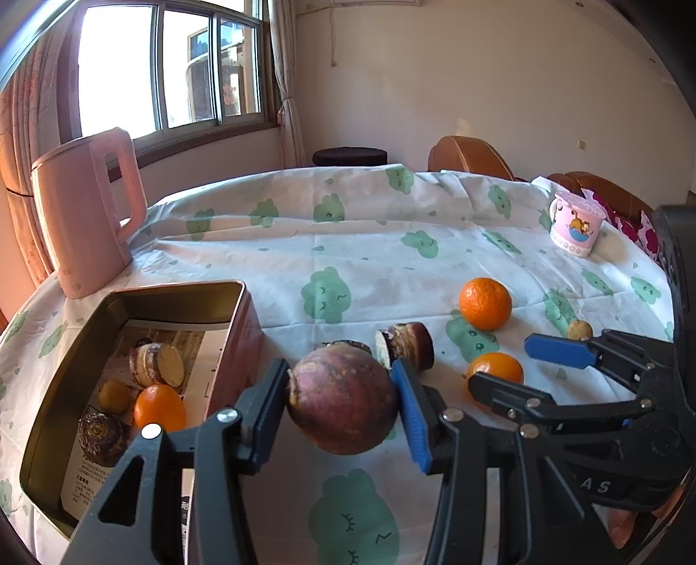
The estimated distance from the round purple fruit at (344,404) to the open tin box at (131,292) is 207 millimeters.
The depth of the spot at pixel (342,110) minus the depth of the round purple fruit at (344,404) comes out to 1879 millimeters.
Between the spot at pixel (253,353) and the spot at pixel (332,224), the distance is 212 millimeters.
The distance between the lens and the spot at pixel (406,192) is 364 millimeters.
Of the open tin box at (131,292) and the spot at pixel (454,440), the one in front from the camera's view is the spot at pixel (454,440).
